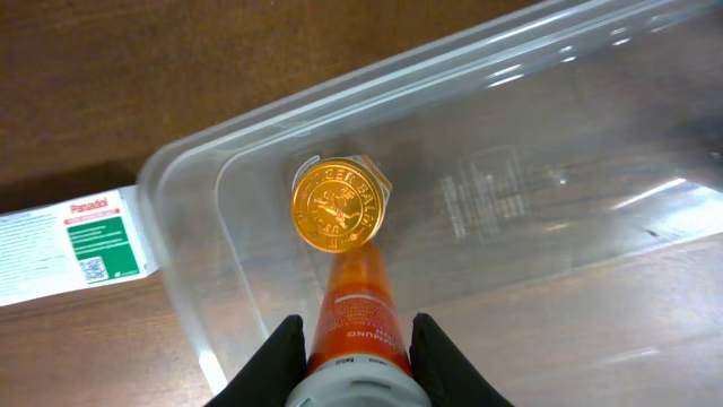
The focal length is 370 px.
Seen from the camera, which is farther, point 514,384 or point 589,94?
point 514,384

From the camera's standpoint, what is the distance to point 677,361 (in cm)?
21.1

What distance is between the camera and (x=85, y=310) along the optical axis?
0.245 m

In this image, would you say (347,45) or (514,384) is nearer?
(347,45)

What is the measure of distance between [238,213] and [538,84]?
183 mm

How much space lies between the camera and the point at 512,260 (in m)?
0.210

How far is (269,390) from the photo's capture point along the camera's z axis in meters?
0.062

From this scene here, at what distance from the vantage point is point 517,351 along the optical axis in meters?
0.219

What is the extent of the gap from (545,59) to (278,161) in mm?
155

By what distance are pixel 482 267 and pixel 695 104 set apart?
0.447 feet

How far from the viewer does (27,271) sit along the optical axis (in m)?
0.212

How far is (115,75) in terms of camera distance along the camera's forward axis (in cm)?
21.5

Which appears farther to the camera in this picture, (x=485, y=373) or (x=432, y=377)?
(x=485, y=373)

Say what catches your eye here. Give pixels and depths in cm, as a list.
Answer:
- white cap [359,386]: 6.7 cm
- small gold-lidded jar [337,204]: 15.8 cm

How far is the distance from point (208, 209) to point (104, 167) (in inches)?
2.80

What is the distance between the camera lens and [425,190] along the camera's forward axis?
20.8 cm

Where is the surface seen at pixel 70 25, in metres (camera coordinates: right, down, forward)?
(-0.171, -0.105, 0.213)

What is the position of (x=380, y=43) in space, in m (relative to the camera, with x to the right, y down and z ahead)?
(0.009, -0.087, 0.197)
